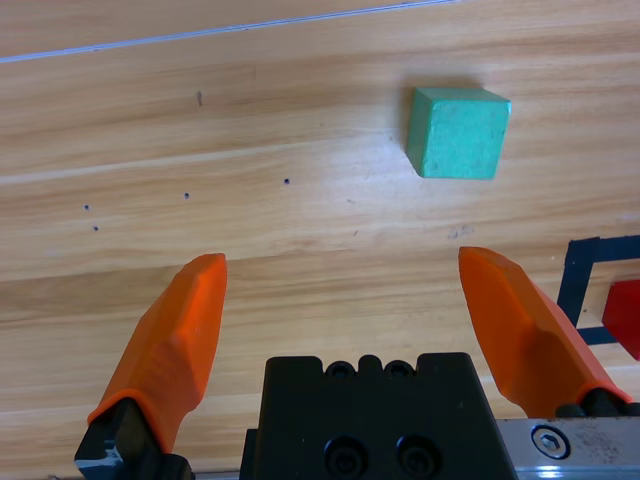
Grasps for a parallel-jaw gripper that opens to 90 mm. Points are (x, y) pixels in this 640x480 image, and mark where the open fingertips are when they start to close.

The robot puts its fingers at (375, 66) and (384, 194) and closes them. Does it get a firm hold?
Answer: No

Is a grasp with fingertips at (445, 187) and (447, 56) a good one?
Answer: Yes

